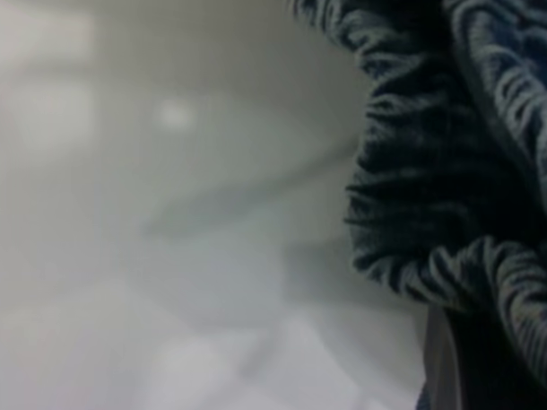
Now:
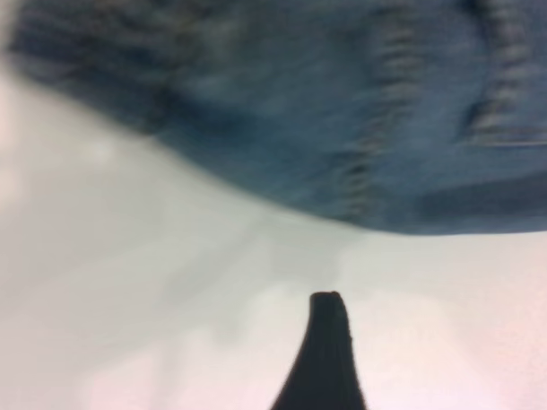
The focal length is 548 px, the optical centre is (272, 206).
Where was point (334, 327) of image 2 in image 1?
on the gripper
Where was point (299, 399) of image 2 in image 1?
on the gripper
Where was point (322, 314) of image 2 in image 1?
on the gripper
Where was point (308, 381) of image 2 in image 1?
on the gripper
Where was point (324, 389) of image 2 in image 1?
on the gripper
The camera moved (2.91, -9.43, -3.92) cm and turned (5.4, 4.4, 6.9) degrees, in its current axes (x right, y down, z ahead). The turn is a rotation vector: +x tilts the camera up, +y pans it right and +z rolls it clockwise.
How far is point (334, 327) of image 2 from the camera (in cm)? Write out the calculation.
Match in image 1: it moves with the camera, so can't triangulate
Estimated depth ≈ 11.1 cm
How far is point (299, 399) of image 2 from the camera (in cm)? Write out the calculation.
Match in image 1: it moves with the camera, so can't triangulate
Estimated depth ≈ 8.6 cm
